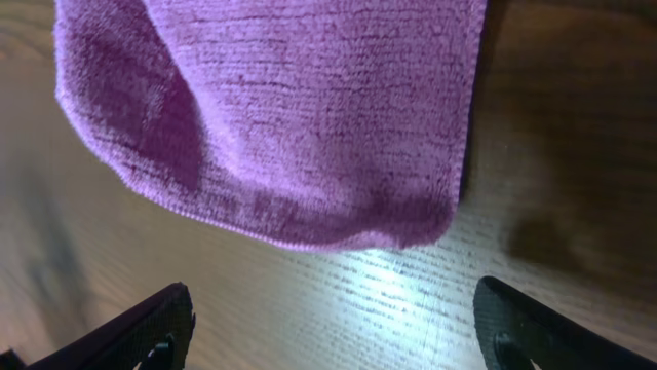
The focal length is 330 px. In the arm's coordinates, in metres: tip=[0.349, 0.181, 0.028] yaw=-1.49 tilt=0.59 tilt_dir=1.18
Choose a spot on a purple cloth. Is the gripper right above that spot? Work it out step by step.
Purple cloth: pixel (270, 111)
Spot straight below the gripper: (378, 259)
Offset right in the image ~ -0.040 m
Offset up in the image ~ 0.055 m
Image right, in the arm's axes = (cos(yaw), sin(yaw)) = (cos(-1.49), sin(-1.49)) = (0.081, -0.997)
Image up, in the arm's axes = (-sin(yaw), cos(yaw)) = (0.997, 0.081)
Move = offset right * image right + offset up * image up = -0.040 * (0.081, -0.997) + 0.055 * (0.997, 0.081) = (0.052, 0.044) m
New position = tip + move = (0.349, 0.181) + (0.052, 0.044) = (0.401, 0.225) m
Length of the move = sqrt(0.052**2 + 0.044**2) = 0.068 m
Lined up (within 0.02 m)? 0.068 >= 0.02, so no
